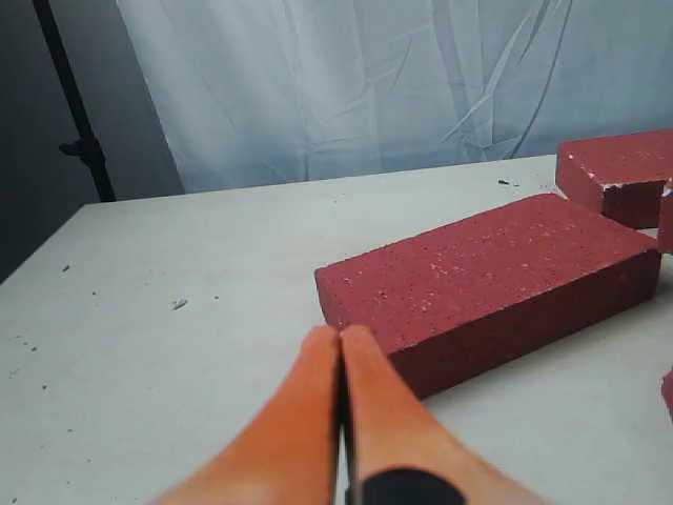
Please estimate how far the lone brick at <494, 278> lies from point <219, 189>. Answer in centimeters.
roughly 49.0 centimeters

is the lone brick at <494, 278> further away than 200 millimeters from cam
yes

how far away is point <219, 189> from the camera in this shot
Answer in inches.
roughly 29.9 inches

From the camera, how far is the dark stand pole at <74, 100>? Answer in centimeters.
roughly 69.0 centimeters

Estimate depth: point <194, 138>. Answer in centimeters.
roughly 72.7 centimeters

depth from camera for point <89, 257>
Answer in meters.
roughly 0.590 meters

